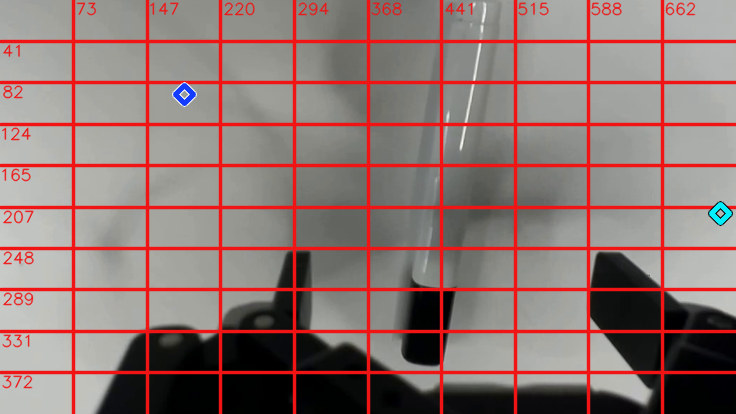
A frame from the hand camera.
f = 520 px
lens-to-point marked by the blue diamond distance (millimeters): 203
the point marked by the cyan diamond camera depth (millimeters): 223
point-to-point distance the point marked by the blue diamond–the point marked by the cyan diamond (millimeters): 225
